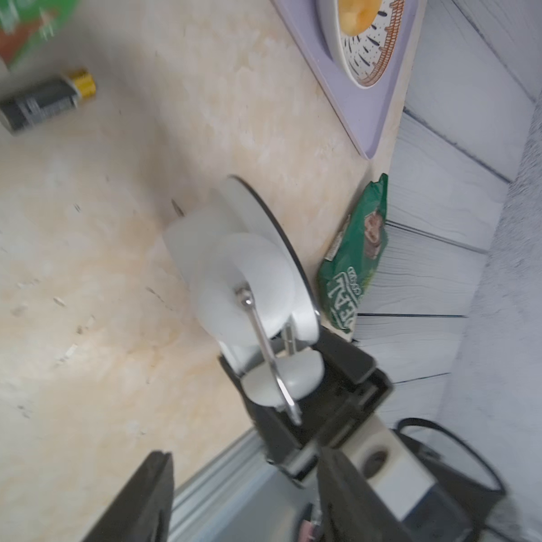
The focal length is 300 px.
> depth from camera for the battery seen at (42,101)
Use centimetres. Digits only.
14.7
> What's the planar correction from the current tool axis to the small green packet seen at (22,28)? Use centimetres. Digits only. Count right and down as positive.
(-8.1, -11.8)
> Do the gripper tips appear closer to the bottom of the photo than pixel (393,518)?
no
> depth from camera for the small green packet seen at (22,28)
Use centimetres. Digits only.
11.5
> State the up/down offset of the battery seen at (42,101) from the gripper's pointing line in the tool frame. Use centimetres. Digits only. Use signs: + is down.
-9.7
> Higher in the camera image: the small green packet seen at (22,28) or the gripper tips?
the small green packet seen at (22,28)
